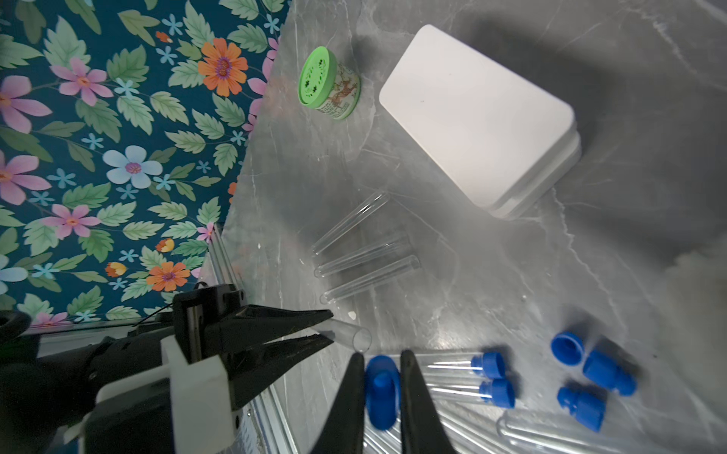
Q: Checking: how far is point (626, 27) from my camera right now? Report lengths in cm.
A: 15.9
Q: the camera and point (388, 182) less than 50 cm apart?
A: yes
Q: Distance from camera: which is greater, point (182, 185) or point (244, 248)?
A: point (182, 185)
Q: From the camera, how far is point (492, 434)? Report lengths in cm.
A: 18.0
